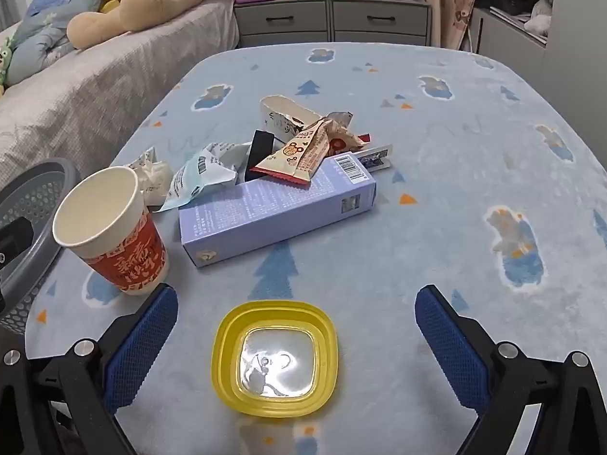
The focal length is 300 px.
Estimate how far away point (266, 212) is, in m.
0.207
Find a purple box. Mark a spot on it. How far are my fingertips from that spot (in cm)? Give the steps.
Where the fingertips would meet: pixel (300, 285), depth ≈ 12.9 cm
Purple box: pixel (278, 209), depth ≈ 20.8 cm
Forward = object depth - fingertip depth = 20.8 - 12.9 = 7.9 cm
Right of the fingertips ≈ -1.5 cm
Down from the fingertips ≈ -3.3 cm
Distance = √(forward² + right² + down²) = √(7.9² + (-1.5)² + (-3.3)²) = 8.7 cm
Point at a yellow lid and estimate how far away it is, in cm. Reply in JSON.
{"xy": [275, 359], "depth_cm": 16.4}
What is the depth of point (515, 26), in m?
0.702
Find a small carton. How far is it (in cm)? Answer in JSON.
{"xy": [285, 115], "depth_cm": 29.0}
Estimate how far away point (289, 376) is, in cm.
15.5
